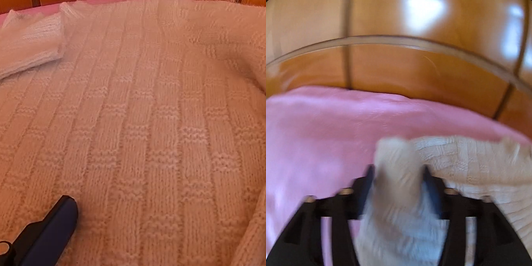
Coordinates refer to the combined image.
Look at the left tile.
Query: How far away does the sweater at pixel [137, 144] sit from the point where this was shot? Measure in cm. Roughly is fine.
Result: 14
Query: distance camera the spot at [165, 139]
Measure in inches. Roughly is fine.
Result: 5
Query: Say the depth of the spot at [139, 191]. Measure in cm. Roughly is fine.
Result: 12
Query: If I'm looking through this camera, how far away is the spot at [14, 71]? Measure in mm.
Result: 201
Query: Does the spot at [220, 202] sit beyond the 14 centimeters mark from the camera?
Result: no
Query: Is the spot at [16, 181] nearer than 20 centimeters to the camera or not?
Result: yes
